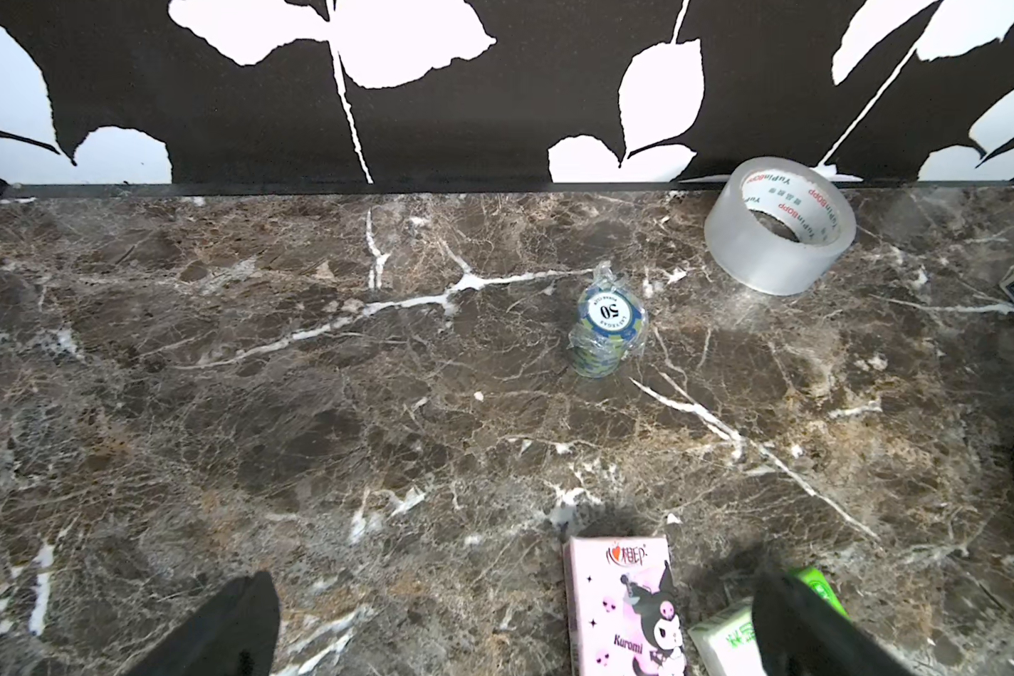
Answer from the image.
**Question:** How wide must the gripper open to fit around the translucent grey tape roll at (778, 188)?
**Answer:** 9.4 centimetres

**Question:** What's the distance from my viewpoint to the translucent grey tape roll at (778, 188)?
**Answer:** 40.4 centimetres

